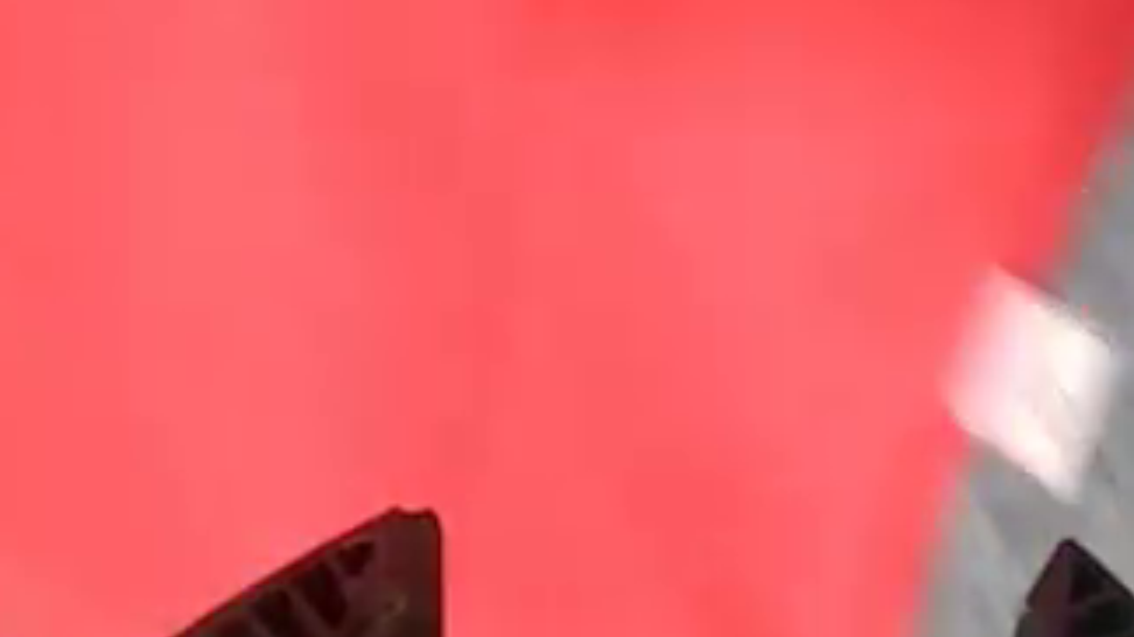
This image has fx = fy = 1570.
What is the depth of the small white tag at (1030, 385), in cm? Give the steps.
Real size ≈ 1.9 cm
Endpoints: (1002, 454), (1064, 306)
Size in the image = sqrt((1064 - 1002)^2 + (454 - 306)^2) = 160 px
Depth = focal length * real size / size in the image = 1570 * 1.9 / 160 = 18.6 cm
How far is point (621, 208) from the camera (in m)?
0.190
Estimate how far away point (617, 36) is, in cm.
18.5
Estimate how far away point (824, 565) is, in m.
0.196
